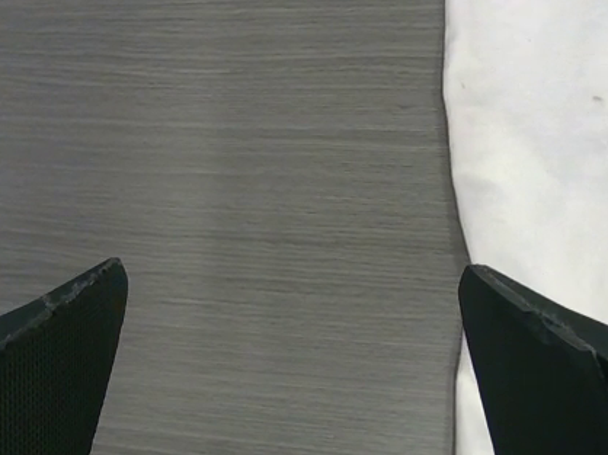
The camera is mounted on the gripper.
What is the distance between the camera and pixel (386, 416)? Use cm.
33.9 centimetres from the camera.

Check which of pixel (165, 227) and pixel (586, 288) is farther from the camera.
Farther: pixel (165, 227)

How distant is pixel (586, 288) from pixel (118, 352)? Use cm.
My estimate is 28.8 centimetres.

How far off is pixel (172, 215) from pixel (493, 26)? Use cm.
About 22.9 centimetres apart.

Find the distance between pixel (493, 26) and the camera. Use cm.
33.2 centimetres.

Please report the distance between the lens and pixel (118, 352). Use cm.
It's roughly 37.3 centimetres from the lens.

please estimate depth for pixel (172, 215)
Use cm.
Depth: 36.9 centimetres.

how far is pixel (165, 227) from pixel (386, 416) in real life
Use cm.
They're about 18.0 centimetres apart.

